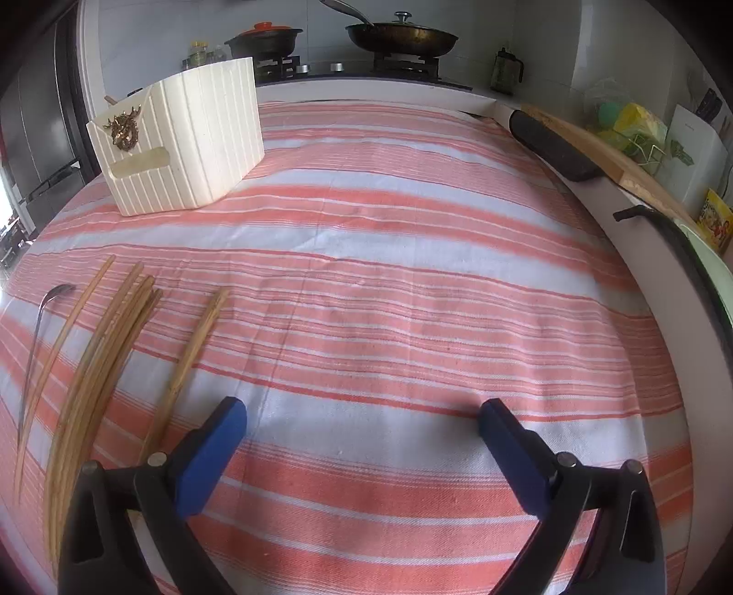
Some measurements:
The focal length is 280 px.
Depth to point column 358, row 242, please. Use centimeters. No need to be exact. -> 17 cm
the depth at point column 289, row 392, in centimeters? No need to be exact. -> 11 cm
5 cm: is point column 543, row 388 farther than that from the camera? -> yes
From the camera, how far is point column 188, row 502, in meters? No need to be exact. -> 0.05 m
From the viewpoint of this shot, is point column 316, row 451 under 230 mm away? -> yes
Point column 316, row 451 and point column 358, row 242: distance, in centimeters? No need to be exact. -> 12 cm
